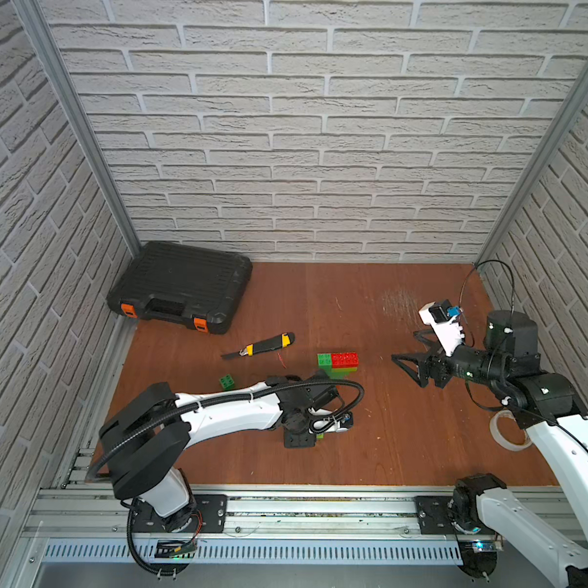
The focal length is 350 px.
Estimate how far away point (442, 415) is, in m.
0.905
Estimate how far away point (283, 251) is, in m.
1.242
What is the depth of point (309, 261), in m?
1.255
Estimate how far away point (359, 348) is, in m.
1.033
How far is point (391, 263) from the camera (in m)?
1.241
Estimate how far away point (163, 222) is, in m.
1.146
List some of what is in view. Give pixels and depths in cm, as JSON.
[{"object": "black plastic tool case", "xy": [206, 290], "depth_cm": 105.7}]
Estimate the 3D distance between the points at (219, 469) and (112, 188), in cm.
81.4
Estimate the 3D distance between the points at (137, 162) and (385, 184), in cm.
70.8
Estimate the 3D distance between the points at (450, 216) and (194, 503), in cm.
104.4
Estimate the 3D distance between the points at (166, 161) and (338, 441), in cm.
87.0
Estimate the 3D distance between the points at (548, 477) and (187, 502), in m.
0.793
